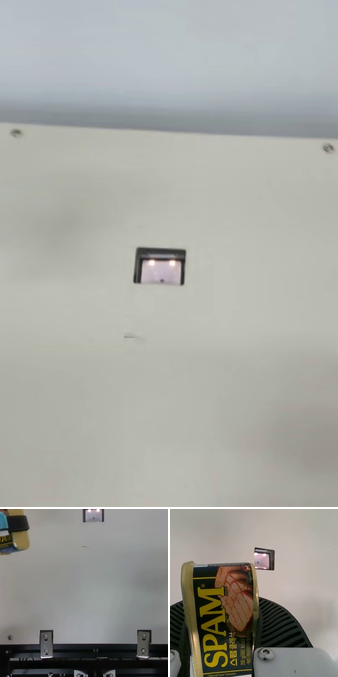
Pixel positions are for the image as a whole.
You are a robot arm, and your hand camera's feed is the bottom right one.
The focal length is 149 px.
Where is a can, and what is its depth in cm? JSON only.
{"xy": [224, 622], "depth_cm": 9.7}
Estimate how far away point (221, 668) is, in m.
0.104
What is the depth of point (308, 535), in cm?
43.0
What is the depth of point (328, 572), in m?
0.487
